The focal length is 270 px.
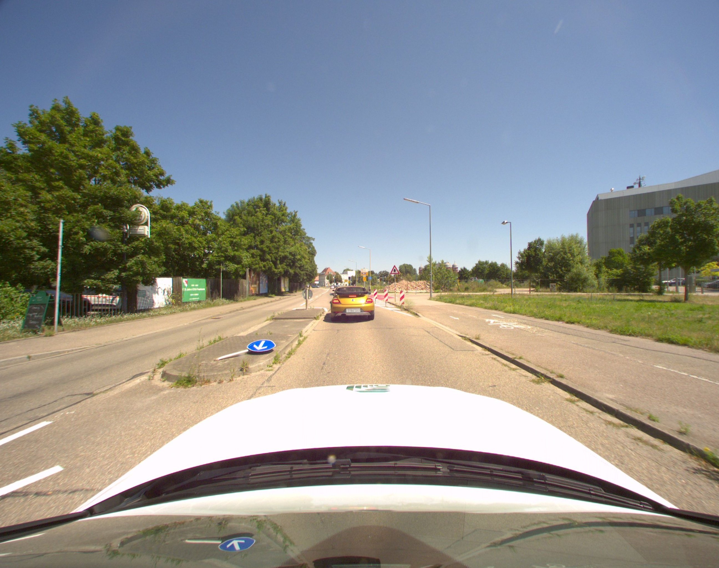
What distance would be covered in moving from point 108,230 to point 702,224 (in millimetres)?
32214

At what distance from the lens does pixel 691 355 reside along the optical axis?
496 centimetres

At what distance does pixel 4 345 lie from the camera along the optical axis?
700cm

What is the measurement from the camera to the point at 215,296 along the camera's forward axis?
20.9 metres

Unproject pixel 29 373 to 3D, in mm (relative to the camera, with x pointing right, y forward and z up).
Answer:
(-6364, 5109, -1718)

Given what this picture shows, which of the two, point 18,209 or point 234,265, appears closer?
point 18,209

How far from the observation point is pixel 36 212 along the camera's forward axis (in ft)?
34.9

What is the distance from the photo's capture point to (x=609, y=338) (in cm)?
641

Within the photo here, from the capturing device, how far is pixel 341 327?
9.58 m

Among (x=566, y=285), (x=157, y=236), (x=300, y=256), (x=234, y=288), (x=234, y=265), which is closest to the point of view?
(x=157, y=236)

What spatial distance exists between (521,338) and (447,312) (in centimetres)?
624

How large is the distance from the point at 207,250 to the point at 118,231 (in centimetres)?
908

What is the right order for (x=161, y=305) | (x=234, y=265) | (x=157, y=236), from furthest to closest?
(x=234, y=265), (x=161, y=305), (x=157, y=236)

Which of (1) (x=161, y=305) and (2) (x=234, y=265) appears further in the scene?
(2) (x=234, y=265)

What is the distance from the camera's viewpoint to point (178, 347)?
7.16 metres

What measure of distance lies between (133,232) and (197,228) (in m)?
7.01

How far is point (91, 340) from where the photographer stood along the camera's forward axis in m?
8.00

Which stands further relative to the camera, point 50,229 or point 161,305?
point 161,305

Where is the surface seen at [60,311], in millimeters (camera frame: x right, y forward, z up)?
(-9586, 8481, -887)

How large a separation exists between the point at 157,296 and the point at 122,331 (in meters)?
6.46

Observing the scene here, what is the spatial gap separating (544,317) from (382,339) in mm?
6907

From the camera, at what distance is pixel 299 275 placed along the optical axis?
152ft

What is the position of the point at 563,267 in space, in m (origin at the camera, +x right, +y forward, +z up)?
(30.22, 40.93, 2.18)
